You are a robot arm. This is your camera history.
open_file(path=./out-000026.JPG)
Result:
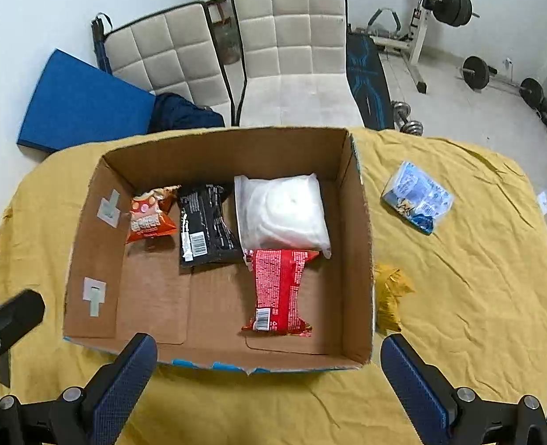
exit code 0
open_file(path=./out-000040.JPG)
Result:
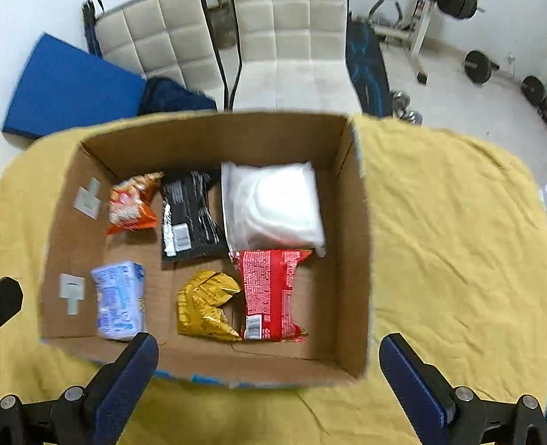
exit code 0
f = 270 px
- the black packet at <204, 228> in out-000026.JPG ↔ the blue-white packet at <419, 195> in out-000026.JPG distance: 12.2 inches.
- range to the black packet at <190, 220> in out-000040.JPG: 12.8 inches.
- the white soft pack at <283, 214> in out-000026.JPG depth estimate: 12.3 inches.
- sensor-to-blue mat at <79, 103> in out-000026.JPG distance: 22.8 inches.
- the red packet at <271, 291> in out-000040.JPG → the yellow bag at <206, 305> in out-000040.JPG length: 2.7 inches.
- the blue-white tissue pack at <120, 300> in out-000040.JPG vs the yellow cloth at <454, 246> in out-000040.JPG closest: The blue-white tissue pack.
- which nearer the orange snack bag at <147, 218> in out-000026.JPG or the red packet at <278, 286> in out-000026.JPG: The red packet.
